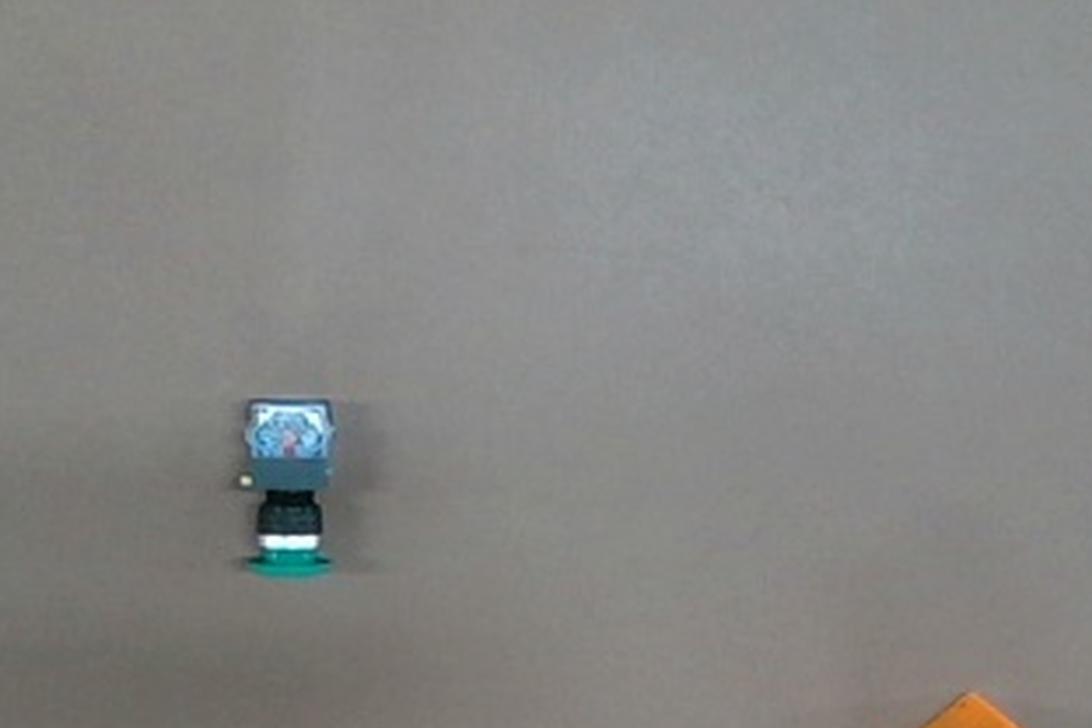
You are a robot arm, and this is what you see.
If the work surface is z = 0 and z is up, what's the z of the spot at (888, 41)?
~0.0 in
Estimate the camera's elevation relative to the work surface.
~24.2 in
